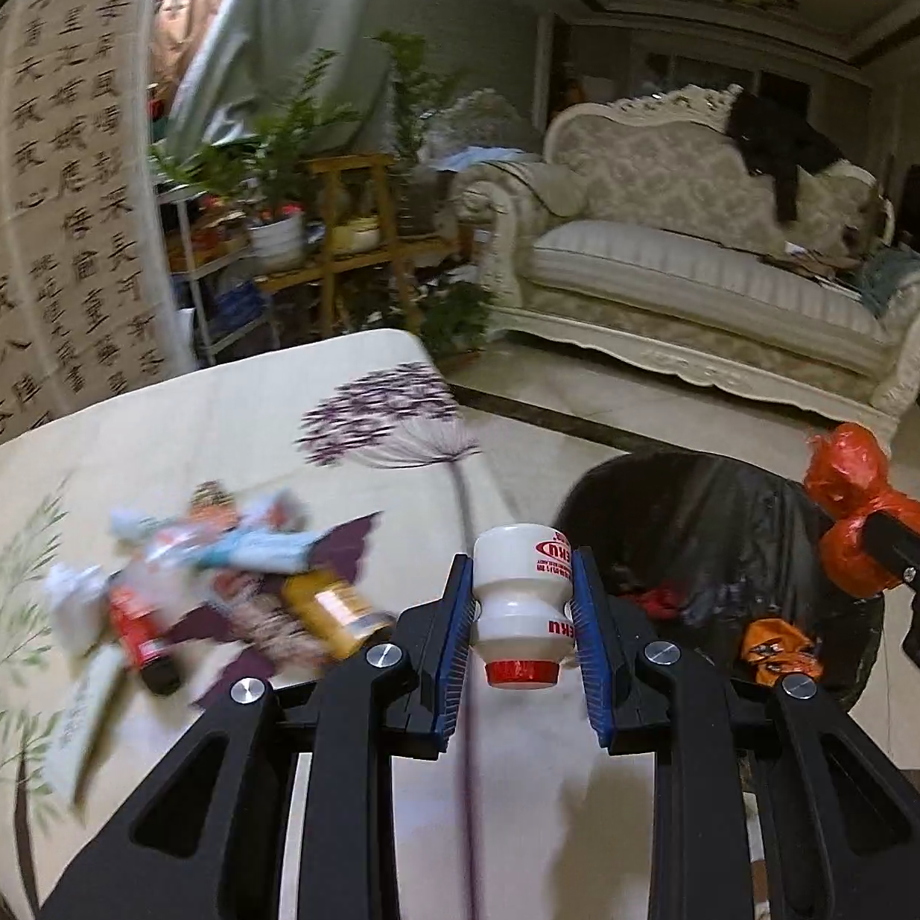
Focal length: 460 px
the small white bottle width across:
2.0 cm
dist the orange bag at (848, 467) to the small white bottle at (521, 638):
16.4 cm
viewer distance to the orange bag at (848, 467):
16.5 cm
